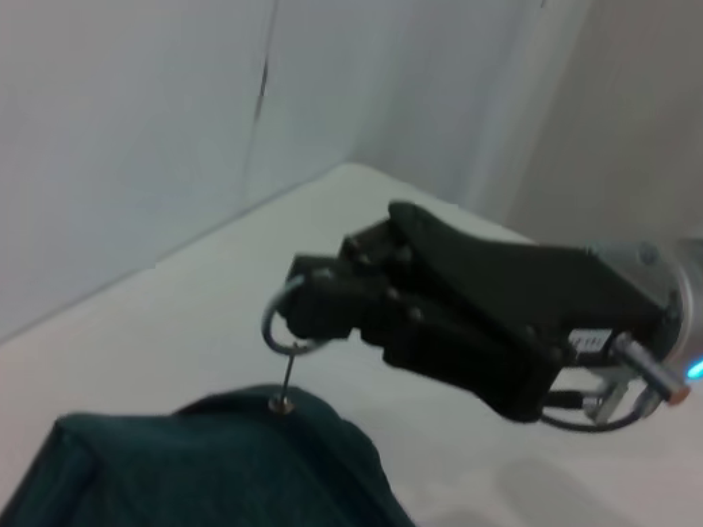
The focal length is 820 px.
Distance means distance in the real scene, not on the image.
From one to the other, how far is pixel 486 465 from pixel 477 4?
68.0 centimetres

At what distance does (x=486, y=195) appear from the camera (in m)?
1.561

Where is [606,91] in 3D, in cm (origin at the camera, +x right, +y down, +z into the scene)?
(48.4, -32.9, 159.6)

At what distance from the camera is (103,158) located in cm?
55.1

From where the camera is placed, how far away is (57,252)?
1.831 feet

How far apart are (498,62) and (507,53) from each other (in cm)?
3.1

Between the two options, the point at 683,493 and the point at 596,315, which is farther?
the point at 683,493

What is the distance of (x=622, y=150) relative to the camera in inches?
63.50

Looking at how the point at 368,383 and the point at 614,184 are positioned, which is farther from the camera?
the point at 614,184

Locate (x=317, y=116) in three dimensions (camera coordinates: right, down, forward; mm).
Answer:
(-34, -145, 807)

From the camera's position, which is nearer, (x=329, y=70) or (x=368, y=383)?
(x=368, y=383)

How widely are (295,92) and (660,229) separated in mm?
1095

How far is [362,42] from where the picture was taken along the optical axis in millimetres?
814

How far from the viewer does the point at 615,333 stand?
32.5 cm

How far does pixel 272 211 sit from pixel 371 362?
0.689 feet

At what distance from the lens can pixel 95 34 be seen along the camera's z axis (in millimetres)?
488

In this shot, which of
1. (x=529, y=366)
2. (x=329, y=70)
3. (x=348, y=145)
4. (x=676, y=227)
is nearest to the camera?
(x=529, y=366)

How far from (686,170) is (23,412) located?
1373 mm

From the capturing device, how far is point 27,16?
43.8 cm

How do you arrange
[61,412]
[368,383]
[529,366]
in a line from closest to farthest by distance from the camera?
1. [529,366]
2. [61,412]
3. [368,383]

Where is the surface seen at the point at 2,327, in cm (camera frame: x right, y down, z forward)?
(-23.2, 4.3, 54.3)

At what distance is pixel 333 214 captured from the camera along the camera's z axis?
786 mm

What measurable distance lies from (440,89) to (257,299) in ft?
1.766
